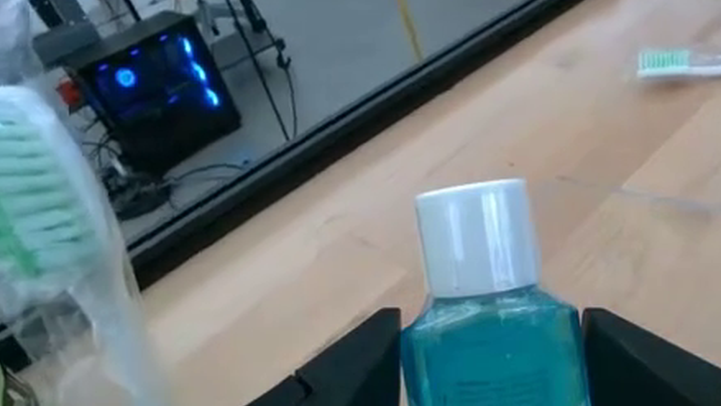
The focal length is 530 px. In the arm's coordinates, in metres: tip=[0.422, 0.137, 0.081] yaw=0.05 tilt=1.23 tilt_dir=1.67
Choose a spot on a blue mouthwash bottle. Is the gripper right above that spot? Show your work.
Blue mouthwash bottle: pixel (485, 377)
Going straight down, the gripper lands at: (490, 326)
Error right in the picture ≈ -0.002 m
Error up in the picture ≈ -0.016 m
Picture right, in the arm's axes = (cos(yaw), sin(yaw)) = (cos(0.05), sin(0.05)) = (0.999, 0.050)
Picture up, in the arm's axes = (-sin(yaw), cos(yaw)) = (-0.050, 0.999)
Move = error right × picture right + error up × picture up = -0.002 × (0.999, 0.050) + (-0.016) × (-0.050, 0.999) = (-0.001, -0.016) m
Target = tip + move = (0.422, 0.137) + (-0.001, -0.016) = (0.421, 0.121) m
Distance to move = √((-0.001)² + (-0.016)²) = 0.016 m
Lined up (within 0.02 m)? 0.016 < 0.02, so yes
